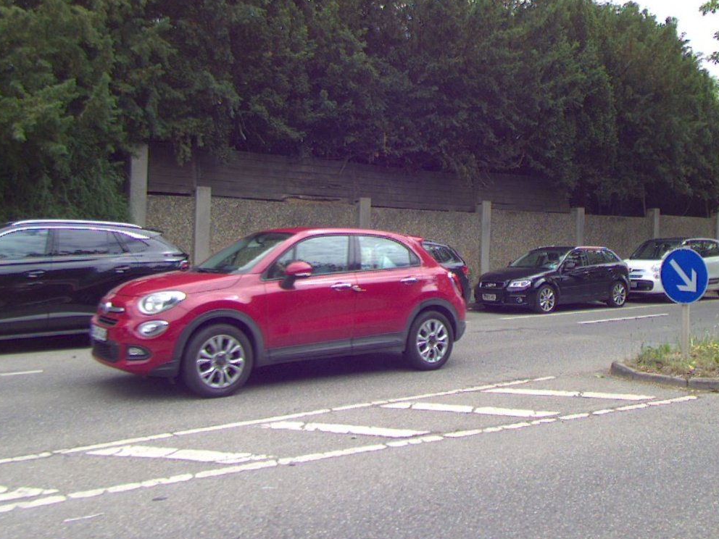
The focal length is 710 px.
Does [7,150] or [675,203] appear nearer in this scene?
[7,150]

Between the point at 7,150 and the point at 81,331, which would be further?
the point at 7,150

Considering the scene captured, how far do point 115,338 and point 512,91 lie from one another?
12.6 meters

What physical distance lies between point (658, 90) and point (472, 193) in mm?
8439

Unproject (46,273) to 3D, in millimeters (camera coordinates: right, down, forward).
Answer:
(-3970, 38, 9268)

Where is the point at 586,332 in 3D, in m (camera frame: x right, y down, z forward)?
(3.54, 0.93, 11.01)

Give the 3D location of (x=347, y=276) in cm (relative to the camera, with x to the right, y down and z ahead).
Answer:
(-12, 7, 762)

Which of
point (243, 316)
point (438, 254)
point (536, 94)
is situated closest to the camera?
point (243, 316)

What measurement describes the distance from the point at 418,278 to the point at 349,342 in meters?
1.11

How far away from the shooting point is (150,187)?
562 inches

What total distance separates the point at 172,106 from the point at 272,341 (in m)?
8.60

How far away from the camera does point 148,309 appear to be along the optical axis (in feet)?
33.2

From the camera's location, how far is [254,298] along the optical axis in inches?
277

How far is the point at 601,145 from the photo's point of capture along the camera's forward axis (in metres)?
21.4

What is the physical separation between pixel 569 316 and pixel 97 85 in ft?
30.0

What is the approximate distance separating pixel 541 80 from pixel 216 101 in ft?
28.2

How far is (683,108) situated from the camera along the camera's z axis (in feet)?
82.4

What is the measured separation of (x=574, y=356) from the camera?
8627 mm

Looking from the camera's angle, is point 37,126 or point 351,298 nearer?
point 351,298

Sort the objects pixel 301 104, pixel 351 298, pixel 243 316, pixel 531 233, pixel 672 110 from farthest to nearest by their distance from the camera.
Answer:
pixel 672 110, pixel 531 233, pixel 301 104, pixel 351 298, pixel 243 316

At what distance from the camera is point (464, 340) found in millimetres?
8459

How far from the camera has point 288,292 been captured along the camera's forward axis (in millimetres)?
7119

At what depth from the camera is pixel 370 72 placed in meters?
16.1
